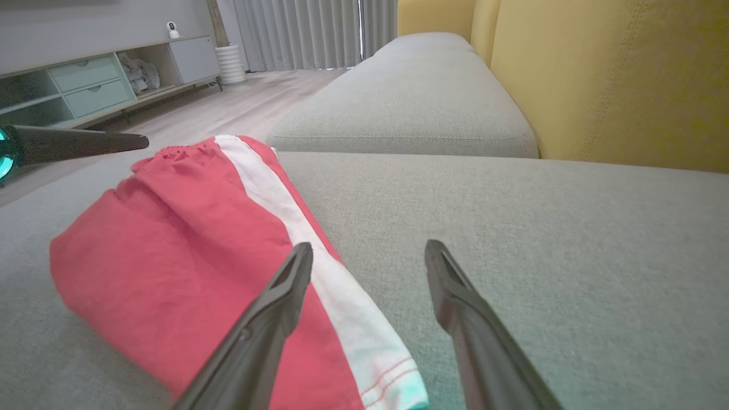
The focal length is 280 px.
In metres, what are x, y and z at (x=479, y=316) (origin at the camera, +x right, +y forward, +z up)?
(0.030, 0.073, -0.023)

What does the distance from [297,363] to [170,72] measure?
3.121m

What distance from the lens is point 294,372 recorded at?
0.129 m

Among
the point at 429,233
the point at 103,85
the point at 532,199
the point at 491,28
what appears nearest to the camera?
the point at 429,233

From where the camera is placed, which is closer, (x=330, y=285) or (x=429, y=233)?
(x=330, y=285)

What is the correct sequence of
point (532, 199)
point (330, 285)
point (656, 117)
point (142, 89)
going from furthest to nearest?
point (142, 89)
point (656, 117)
point (532, 199)
point (330, 285)

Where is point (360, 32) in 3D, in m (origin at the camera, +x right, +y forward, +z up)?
(-0.051, 3.208, 2.261)

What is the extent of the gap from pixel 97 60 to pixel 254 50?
2.212 m

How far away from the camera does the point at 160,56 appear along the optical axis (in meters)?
2.295

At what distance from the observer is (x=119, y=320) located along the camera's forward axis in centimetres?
13.1

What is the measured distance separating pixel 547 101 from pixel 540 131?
0.186ft

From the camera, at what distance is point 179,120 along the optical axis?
2063mm

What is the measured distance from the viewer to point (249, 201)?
7.60 inches

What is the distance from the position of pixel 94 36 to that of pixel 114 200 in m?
2.890

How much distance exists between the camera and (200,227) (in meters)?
0.174

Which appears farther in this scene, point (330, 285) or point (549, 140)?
point (549, 140)

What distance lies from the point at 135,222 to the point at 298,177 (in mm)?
156

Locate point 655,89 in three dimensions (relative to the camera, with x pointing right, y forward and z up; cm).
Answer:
(37.0, 33.7, 17.7)

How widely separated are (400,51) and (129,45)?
2115mm

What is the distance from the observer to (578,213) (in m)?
0.217

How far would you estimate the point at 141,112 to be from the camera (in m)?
2.408

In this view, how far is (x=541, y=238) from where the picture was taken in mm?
195

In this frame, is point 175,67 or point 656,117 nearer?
point 656,117
